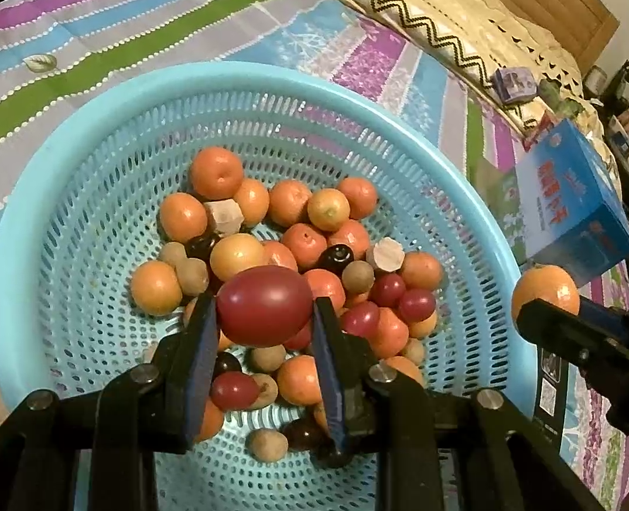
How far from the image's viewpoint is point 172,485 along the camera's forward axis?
0.497ft

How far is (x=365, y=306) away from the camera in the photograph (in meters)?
0.267

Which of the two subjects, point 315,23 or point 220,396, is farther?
point 315,23

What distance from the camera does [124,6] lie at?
14.12 inches

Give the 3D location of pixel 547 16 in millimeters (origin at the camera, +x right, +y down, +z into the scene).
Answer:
(1170, -1065, 1162)

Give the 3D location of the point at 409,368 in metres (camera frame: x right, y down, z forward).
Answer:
(0.074, 0.087, 0.262)

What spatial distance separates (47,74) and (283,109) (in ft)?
0.838

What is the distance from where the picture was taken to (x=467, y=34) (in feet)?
2.418

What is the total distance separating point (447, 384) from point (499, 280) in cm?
9.2

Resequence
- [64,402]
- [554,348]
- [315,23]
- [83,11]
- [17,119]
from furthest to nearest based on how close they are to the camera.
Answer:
[315,23]
[83,11]
[17,119]
[554,348]
[64,402]

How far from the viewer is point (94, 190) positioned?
181 millimetres

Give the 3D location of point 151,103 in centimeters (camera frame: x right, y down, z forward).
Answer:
(-10.3, -9.6, 19.8)

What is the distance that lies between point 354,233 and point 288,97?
12.4 cm

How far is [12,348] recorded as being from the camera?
9.7 cm

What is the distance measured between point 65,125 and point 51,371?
0.413 ft

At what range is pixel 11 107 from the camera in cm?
22.5

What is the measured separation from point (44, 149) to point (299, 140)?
206mm

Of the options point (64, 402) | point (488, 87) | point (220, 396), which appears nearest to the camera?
point (64, 402)

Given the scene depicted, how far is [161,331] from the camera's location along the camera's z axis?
0.229 metres

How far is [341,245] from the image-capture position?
288 millimetres

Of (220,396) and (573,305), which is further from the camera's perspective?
(220,396)

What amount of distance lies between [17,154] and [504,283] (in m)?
0.418

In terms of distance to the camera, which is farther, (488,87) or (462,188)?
(488,87)
